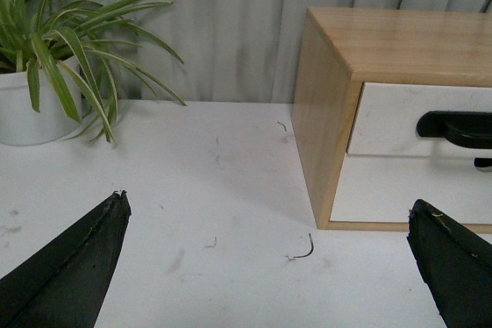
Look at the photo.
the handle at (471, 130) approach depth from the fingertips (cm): 19.9
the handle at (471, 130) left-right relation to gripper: right
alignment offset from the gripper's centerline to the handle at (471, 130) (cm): right 21.5, then down 9.9
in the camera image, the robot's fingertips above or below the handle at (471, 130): below
